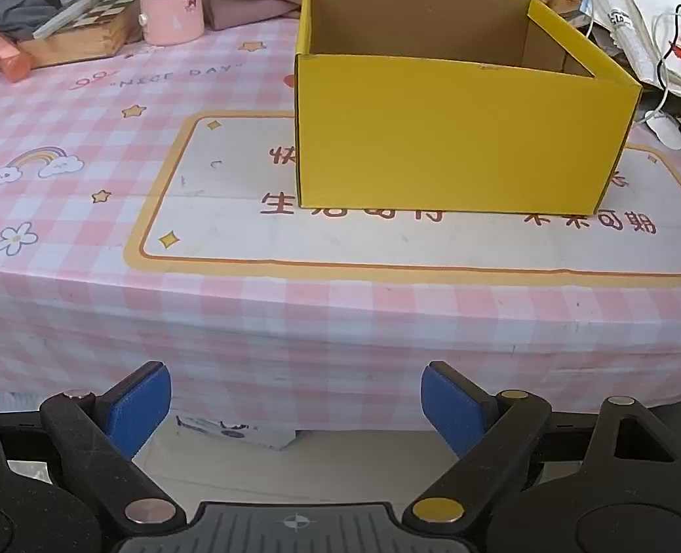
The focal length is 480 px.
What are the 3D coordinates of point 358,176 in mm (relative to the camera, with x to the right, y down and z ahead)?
(13, -67, 325)

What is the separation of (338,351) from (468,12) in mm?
354

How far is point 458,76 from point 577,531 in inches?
10.49

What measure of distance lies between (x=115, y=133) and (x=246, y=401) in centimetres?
27.2

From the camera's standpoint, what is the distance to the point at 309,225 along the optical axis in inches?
13.11

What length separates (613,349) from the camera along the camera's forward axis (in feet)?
0.991

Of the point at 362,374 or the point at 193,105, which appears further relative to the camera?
the point at 193,105

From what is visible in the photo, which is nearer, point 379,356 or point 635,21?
point 379,356

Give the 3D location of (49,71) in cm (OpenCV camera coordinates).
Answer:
(-37.6, -26.7, 51.7)

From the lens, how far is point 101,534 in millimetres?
50

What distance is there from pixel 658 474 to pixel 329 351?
253mm

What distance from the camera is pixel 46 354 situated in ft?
1.106

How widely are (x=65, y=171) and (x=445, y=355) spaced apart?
1.110 feet

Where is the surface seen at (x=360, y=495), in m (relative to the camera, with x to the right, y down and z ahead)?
(0.046, 0.425, 0.889)

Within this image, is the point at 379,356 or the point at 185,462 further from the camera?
the point at 185,462

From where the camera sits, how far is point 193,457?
919mm

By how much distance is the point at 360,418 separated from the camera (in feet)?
1.185

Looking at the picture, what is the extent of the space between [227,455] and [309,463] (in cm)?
16.6

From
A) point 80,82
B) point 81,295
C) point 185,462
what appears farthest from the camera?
point 185,462

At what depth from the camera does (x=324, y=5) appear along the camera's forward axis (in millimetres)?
417

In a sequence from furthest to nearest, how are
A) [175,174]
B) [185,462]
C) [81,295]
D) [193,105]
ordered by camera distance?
[185,462], [193,105], [175,174], [81,295]

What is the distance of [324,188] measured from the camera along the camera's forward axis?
1.090 feet

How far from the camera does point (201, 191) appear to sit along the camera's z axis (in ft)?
1.159
